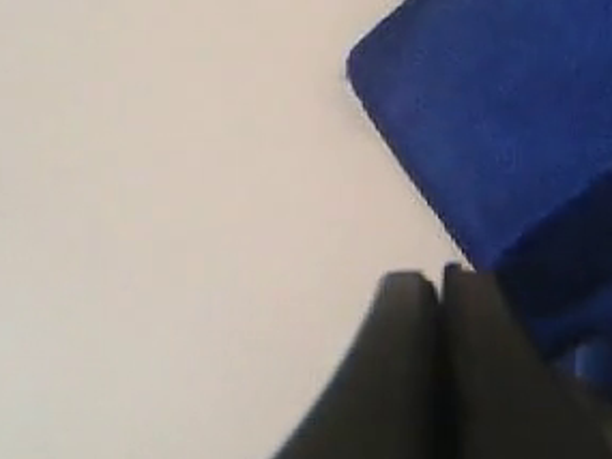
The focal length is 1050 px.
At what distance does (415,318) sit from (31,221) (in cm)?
30.6

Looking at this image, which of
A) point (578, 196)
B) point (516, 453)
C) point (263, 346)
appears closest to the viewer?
point (516, 453)

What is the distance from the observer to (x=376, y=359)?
0.316 ft

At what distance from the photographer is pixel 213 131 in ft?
1.19

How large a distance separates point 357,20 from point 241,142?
0.06 metres

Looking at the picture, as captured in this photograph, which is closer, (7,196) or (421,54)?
(421,54)

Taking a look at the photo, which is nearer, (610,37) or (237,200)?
(610,37)

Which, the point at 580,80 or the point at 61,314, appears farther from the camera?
the point at 61,314

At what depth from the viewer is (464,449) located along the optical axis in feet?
0.29

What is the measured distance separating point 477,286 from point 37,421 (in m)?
0.28

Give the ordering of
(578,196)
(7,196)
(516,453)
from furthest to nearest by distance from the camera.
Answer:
(7,196) → (578,196) → (516,453)

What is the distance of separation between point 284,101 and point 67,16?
10.5 cm

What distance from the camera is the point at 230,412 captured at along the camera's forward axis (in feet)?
1.11

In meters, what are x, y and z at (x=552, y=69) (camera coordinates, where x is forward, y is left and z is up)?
(0.297, -0.071, 0.045)

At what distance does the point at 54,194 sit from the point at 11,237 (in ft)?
0.07

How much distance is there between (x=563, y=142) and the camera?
0.29 meters

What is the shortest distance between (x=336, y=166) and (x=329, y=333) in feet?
0.17

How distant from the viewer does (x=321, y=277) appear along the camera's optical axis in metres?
0.33

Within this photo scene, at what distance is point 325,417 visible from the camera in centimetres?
8.9

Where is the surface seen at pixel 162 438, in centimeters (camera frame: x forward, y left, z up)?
(34.7, 4.3, -6.3)

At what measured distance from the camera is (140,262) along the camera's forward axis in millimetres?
365

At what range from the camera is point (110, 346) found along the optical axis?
36.3cm

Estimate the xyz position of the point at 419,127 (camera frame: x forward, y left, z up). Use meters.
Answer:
(0.319, -0.034, 0.030)
